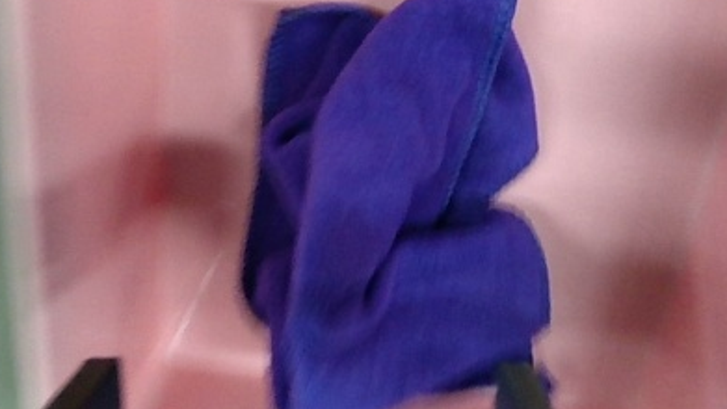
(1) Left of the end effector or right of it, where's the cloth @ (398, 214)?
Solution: right
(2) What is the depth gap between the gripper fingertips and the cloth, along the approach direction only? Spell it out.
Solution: eighty-three millimetres
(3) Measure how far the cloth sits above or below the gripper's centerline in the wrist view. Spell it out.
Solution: up by nineteen millimetres
